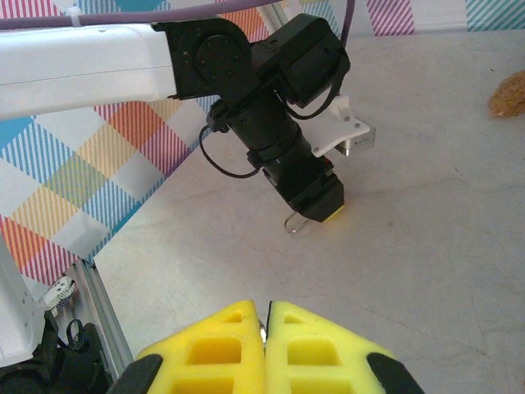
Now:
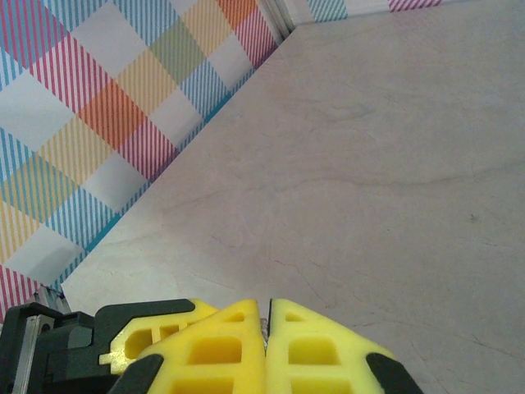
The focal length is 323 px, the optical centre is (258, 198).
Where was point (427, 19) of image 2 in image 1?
[400, 47]
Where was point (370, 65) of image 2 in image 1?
[348, 86]
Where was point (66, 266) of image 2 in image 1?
[97, 243]
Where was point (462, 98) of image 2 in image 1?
[407, 125]
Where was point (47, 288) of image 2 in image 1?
[83, 260]
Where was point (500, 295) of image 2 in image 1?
[392, 279]
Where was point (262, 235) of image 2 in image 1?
[244, 227]
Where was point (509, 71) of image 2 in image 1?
[445, 104]
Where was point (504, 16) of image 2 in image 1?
[455, 53]
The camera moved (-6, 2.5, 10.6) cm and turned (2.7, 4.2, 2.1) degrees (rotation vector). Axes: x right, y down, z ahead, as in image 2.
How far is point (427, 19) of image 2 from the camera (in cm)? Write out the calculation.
Same point in image 1: (400, 47)
Lens distortion: small
Corrected for the turn = (400, 47) rotated by (-2.7, -4.2, -2.1) degrees = (365, 65)
Disparity in x = 365 - 427 = -62 px
Pixels from centre = 365 - 258 = 107 px
Depth = (focal length * move right - pixels from centre * move ahead) / disparity = (323 * (-6) - 107 * 10.6) / (-62) = (-1938 - 1134.2) / (-62) = -3072.2 / (-62) = 49.6 cm
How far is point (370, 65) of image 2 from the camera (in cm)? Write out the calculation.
Same point in image 1: (348, 86)
Lens distortion: small
Corrected for the turn = (348, 86) rotated by (-2.7, -4.2, -2.1) degrees = (318, 102)
Disparity in x = 318 - 370 = -52 px
Pixels from centre = 318 - 258 = 60 px
Depth = (focal length * move right - pixels from centre * move ahead) / disparity = (323 * (-6) - 60 * 10.6) / (-52) = (-1938 - 636) / (-52) = -2574 / (-52) = 49.5 cm
